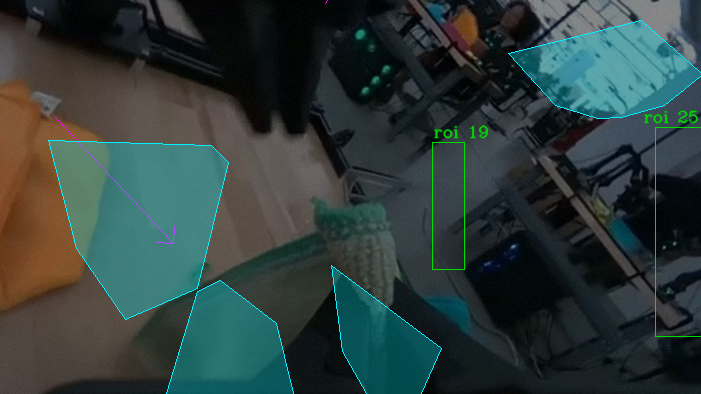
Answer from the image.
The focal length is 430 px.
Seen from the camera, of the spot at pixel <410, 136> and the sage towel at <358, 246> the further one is the spot at pixel <410, 136>.
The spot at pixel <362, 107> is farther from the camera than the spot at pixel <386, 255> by 11.8 feet.
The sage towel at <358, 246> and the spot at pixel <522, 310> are 10.0 feet apart.
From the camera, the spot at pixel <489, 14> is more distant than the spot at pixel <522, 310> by 4.1 feet.
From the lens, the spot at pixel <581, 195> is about 9.4 feet away.
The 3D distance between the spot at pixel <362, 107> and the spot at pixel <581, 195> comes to 5.8 feet.
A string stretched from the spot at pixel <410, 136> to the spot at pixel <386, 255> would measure 13.3 feet.
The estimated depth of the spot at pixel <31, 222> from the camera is 1.0 feet.
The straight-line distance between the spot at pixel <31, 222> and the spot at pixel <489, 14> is 14.5 feet.
